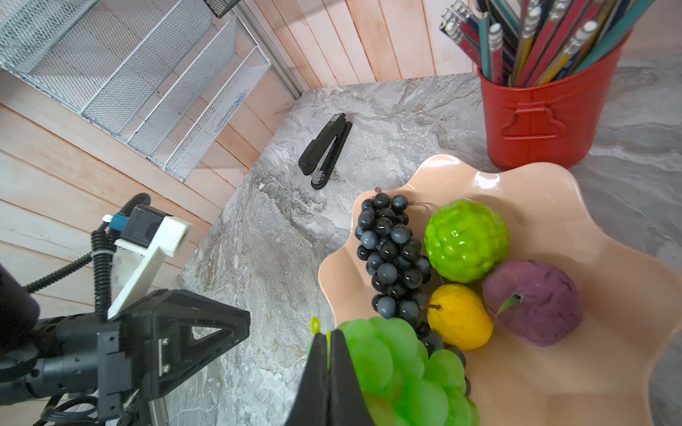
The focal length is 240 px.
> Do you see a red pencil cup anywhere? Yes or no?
yes
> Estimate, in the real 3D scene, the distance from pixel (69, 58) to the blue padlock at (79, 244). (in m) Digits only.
no blue padlock in this image
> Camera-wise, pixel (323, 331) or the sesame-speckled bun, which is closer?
sesame-speckled bun not visible
